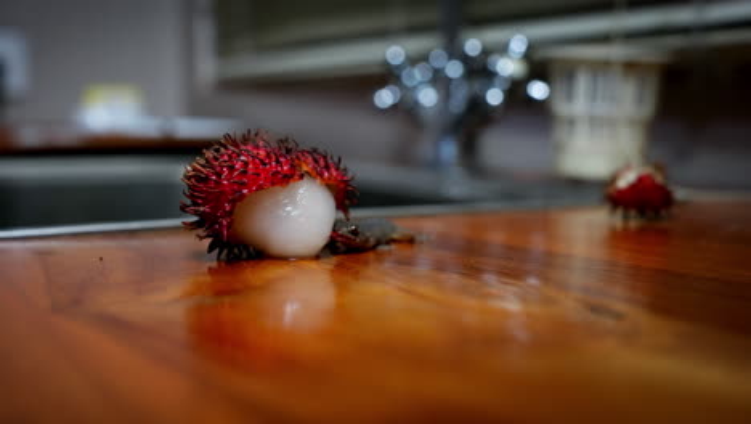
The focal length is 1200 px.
Question: Along the viewing direction, how far away is the white rambutan flesh? Roughly is fine. Write numbers in words.
Answer: Thirty-six centimetres.

Question: distance camera the peeled rambutan at (265, 196)
Roughly is fine. Write numbers in words.
Answer: Thirty-six centimetres.

Question: What's the range from the camera to the point at (307, 256)? Roughly is fine. Write numbers in words.
Answer: Thirty-seven centimetres.

Question: What depth would a depth sensor at the camera report for the point at (291, 220)? Roughly is fine. Write numbers in words.
Answer: Thirty-six centimetres.

